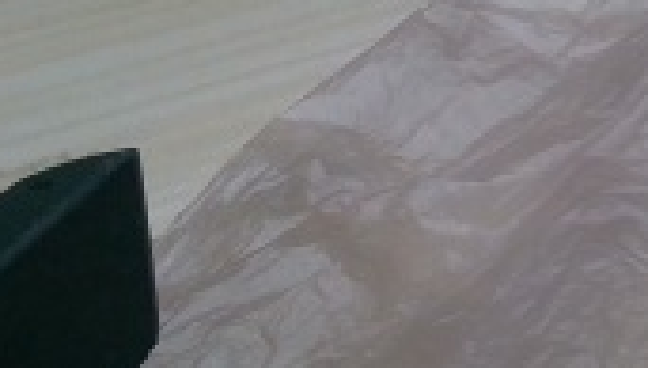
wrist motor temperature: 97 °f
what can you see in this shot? thin pinkish plastic, a dark gripper finger, a pale wood-look surface
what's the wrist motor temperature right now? the wrist motor is at 97 °f.
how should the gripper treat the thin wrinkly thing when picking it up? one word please gently
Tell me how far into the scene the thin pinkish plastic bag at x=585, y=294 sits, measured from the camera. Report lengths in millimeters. Close to 151 millimeters.
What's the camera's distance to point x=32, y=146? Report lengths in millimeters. 174 millimeters, roughly.
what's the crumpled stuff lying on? it's lying on a pale, wood-look surface.
